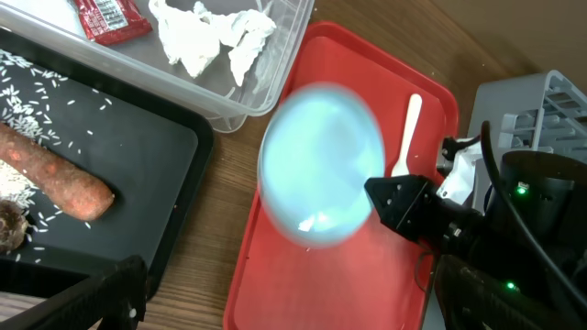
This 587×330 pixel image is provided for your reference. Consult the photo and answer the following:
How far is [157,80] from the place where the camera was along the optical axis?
0.231 metres

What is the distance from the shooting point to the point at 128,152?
11.38 inches

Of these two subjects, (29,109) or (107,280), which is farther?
(29,109)

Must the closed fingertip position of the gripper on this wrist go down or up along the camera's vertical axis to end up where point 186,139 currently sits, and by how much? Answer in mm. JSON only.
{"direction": "up", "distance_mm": 61}

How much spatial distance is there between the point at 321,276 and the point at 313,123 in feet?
0.640

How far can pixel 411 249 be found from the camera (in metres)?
0.447

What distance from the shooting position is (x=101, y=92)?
0.279m

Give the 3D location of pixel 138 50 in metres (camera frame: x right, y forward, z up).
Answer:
(-0.153, 0.291, 0.113)

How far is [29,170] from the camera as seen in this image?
0.236 meters

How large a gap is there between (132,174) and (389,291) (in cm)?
37.0

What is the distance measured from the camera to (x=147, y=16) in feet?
0.964

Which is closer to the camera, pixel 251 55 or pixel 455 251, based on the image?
pixel 455 251

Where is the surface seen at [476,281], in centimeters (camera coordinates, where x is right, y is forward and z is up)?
(4.6, 7.5, -2.9)

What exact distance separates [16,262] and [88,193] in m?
0.090

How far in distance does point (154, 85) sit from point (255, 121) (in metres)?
0.120

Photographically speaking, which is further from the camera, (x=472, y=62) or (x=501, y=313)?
(x=472, y=62)

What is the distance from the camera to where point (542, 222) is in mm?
215

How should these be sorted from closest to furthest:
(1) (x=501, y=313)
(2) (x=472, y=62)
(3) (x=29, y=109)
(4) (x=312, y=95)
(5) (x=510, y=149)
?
1. (1) (x=501, y=313)
2. (3) (x=29, y=109)
3. (4) (x=312, y=95)
4. (5) (x=510, y=149)
5. (2) (x=472, y=62)

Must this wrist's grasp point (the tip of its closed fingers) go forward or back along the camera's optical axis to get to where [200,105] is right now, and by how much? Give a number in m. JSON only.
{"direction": "forward", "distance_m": 0.188}

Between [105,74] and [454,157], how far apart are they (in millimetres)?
351

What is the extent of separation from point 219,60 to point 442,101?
35.1 centimetres

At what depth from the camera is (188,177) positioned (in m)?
0.309

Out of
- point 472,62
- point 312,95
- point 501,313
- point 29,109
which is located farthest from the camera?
point 472,62

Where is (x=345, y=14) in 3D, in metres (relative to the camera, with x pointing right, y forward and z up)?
(0.069, 0.399, 0.205)

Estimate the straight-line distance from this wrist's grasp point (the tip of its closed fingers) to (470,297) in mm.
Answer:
50

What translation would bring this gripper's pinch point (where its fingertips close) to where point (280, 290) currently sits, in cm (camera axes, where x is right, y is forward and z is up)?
(-1.6, 26.1, -11.5)

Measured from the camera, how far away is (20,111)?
10.00 inches
